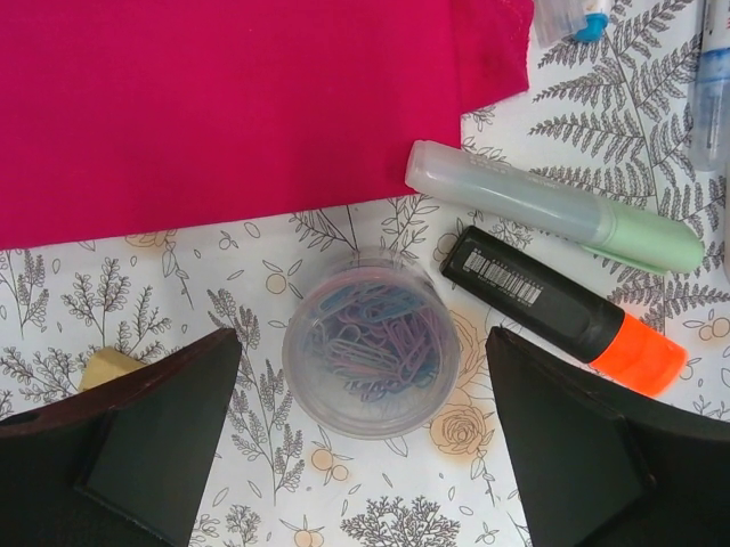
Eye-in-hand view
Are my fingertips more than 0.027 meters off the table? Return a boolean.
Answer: True
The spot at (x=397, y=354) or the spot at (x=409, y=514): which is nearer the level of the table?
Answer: The spot at (x=409, y=514)
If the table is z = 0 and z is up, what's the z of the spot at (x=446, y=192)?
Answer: ~0.028 meters
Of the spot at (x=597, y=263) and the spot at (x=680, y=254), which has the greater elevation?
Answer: The spot at (x=680, y=254)
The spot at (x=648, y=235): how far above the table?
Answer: ~0.022 meters
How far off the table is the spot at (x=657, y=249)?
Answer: ~0.023 meters
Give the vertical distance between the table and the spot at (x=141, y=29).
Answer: ~0.016 meters
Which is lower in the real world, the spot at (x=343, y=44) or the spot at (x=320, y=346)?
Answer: The spot at (x=343, y=44)
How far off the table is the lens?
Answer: ~0.192 meters
